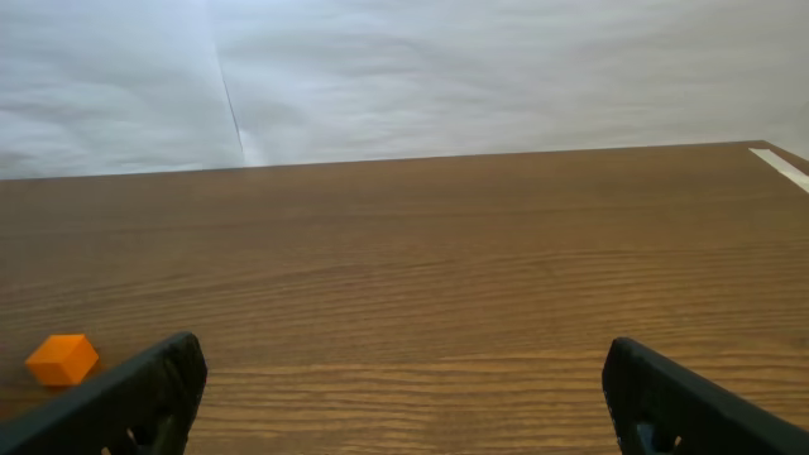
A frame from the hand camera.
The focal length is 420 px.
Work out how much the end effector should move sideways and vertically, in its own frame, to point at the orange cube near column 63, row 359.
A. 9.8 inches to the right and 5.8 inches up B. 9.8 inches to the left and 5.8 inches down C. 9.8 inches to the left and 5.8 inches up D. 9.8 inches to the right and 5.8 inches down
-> B.
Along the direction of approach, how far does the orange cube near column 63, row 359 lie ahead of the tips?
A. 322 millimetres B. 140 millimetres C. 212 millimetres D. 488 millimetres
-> B.
